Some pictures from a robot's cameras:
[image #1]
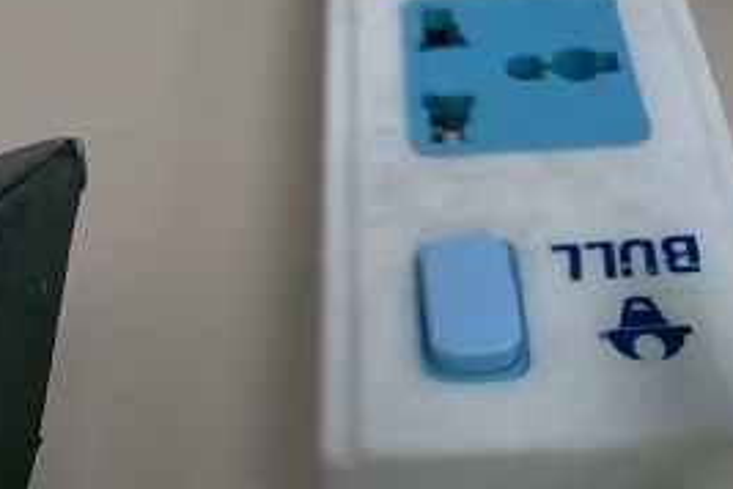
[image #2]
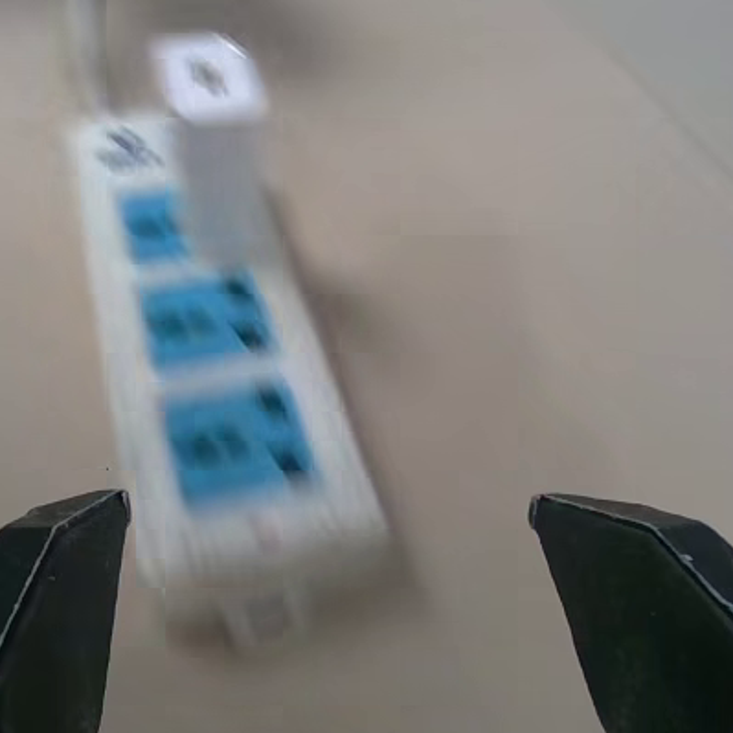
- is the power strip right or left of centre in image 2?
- left
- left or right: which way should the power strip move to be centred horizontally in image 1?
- left
